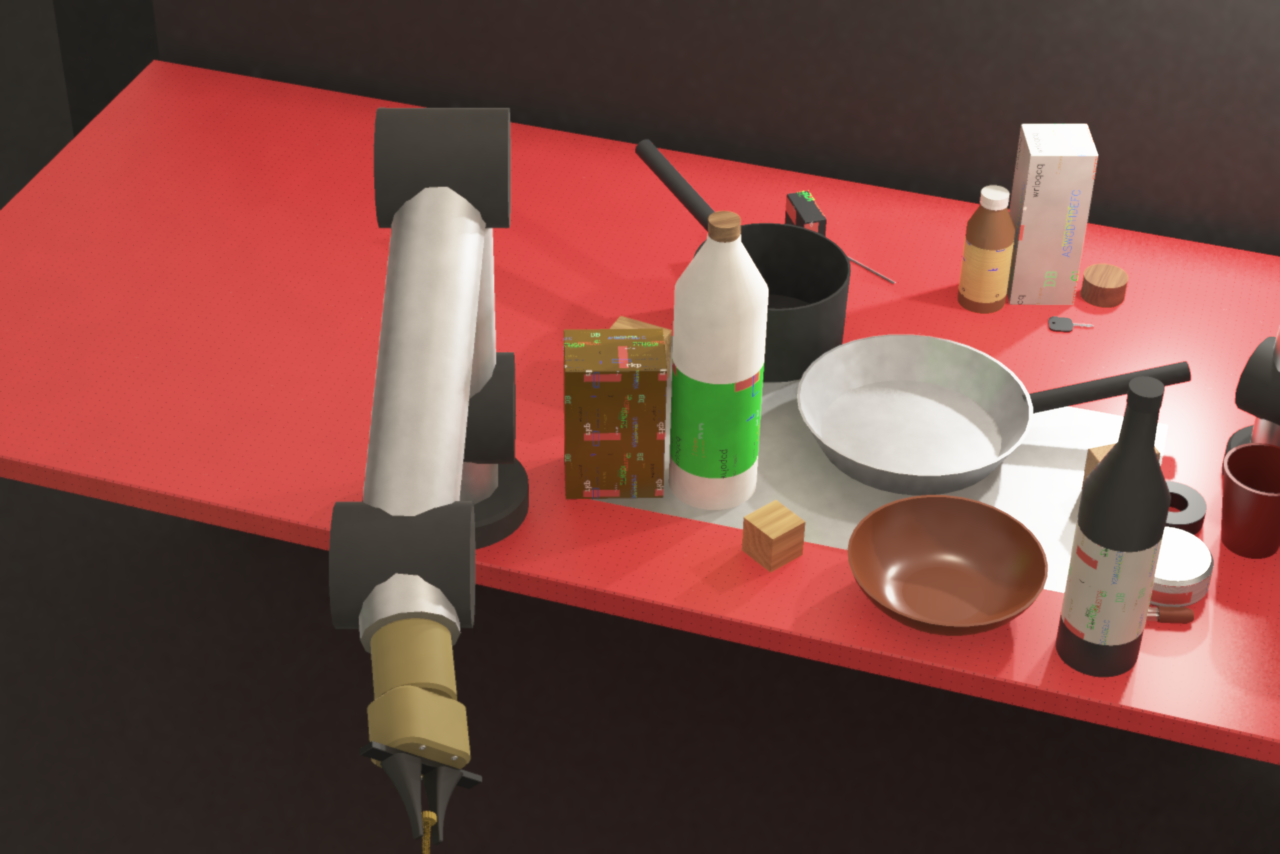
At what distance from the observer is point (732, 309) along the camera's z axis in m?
2.090

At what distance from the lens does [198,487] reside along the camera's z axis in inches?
88.45

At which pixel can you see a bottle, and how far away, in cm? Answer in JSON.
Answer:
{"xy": [717, 371], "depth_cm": 212.9}

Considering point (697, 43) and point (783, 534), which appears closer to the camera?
point (783, 534)

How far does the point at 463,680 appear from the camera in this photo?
3.179m

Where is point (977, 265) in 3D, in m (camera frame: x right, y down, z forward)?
(0.370, -0.177, 2.476)

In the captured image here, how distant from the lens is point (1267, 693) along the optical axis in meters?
2.040

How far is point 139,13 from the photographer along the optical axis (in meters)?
3.876

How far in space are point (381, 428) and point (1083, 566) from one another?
0.629 m

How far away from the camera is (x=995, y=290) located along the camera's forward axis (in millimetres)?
2494

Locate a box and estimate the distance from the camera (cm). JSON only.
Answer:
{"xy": [1050, 212], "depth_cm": 245.2}

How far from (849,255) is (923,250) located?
8.8 cm

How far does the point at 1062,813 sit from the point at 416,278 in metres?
1.459

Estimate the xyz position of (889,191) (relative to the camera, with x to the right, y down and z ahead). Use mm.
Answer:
(300, -283, 2713)

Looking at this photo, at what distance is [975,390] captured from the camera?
237.5cm

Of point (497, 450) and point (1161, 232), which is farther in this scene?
point (1161, 232)

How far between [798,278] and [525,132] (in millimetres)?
485

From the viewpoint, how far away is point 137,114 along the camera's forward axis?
2829mm

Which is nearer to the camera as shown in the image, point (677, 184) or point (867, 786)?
point (677, 184)
